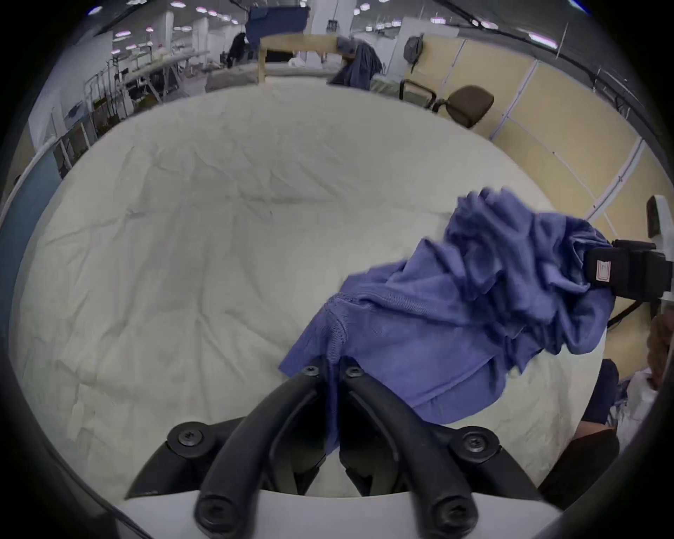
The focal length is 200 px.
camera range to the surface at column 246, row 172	19.0 centimetres
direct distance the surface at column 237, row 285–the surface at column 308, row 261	5.6 centimetres
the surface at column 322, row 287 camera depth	14.3 centimetres
